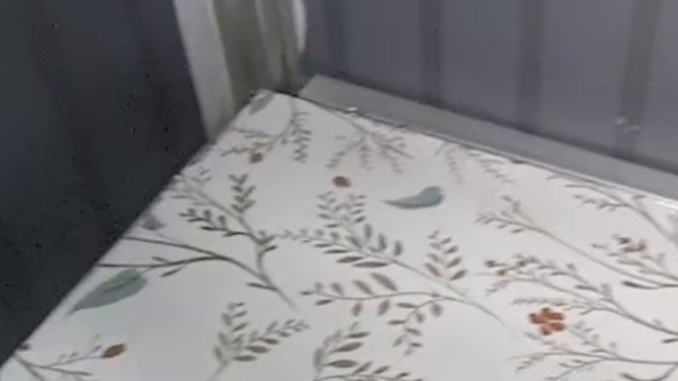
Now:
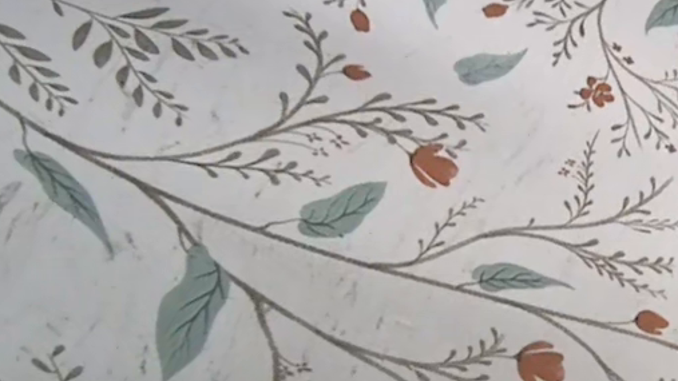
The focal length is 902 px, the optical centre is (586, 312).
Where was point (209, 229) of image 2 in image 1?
out of view
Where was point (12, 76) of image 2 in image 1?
out of view
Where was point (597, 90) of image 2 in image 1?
out of view
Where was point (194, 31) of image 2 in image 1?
out of view
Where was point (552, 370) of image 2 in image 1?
out of view
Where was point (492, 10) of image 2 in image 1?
out of view
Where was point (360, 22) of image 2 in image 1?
out of view
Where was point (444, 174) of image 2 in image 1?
out of view
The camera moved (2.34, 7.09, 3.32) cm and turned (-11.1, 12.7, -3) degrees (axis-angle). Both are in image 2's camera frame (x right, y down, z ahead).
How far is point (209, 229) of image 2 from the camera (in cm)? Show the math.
Match in image 1: out of view, so can't triangulate
Depth by eye: about 25.8 cm
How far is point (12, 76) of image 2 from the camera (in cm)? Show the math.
Match in image 1: out of view, so can't triangulate
Depth by eye: about 26.2 cm
